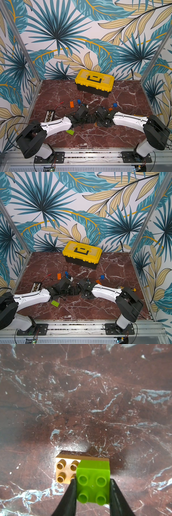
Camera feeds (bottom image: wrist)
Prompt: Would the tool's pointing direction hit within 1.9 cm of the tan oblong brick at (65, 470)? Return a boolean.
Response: false

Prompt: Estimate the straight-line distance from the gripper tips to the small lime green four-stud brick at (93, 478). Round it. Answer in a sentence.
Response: The distance from the fingertips to the small lime green four-stud brick at (93, 478) is 1 cm.

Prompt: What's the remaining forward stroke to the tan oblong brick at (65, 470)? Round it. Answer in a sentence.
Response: In the gripper's forward direction, the gap from the tips to the tan oblong brick at (65, 470) measures 2 cm.

